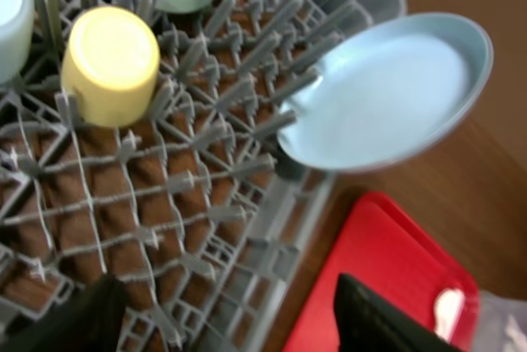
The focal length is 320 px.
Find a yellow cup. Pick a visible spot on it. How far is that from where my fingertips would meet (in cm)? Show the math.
Where the fingertips would meet: at (226, 289), depth ≈ 9.5 cm
Yellow cup: at (110, 64), depth ≈ 20.9 cm
Forward = object depth - fingertip depth = 20.9 - 9.5 = 11.4 cm
Right of the fingertips ≈ -7.8 cm
Down from the fingertips ≈ -10.8 cm
Straight-line distance = √(forward² + right² + down²) = √(11.4² + (-7.8)² + (-10.8)²) = 17.5 cm
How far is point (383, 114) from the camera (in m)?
0.274
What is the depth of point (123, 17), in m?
0.214
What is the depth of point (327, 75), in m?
0.360
